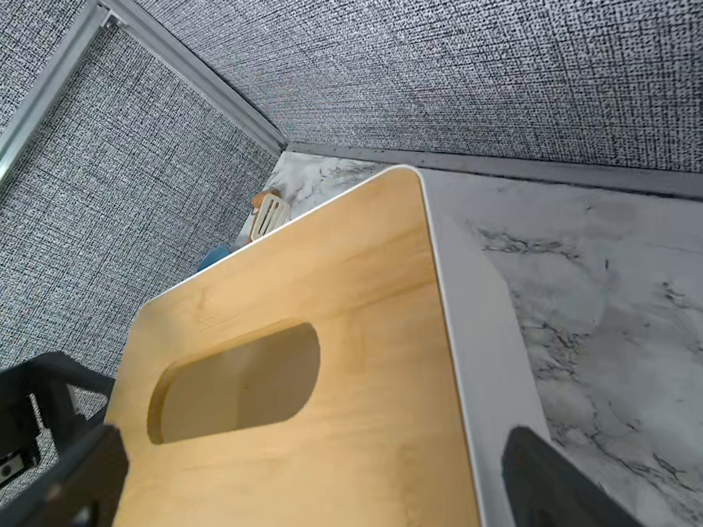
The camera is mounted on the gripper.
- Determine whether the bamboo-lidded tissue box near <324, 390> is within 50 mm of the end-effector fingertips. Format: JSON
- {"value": true}
